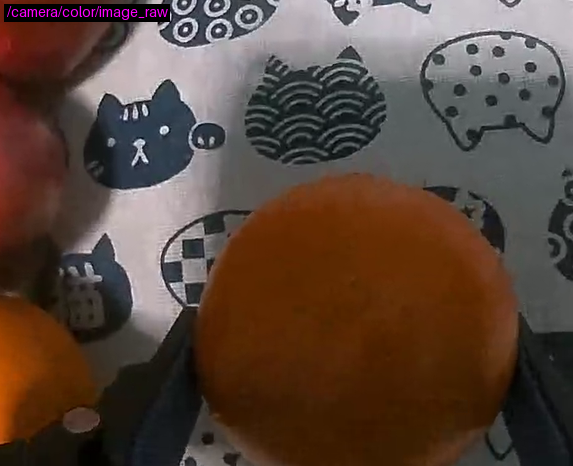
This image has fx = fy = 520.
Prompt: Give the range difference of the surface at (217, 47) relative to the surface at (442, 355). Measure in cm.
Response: 7.4 cm.

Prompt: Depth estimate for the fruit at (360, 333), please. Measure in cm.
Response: 8.3 cm.

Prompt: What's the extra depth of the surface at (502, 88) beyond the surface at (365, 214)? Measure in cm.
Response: 4.2 cm.

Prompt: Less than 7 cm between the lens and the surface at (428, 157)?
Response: No.

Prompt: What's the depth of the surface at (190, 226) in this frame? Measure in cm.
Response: 15.0 cm.

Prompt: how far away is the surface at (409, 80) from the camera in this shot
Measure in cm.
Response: 14.1 cm.

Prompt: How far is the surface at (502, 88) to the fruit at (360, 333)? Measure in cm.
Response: 9.1 cm.

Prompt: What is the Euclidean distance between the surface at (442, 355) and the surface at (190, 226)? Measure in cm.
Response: 9.0 cm.

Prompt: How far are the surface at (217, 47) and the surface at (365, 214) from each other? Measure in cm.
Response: 9.1 cm.

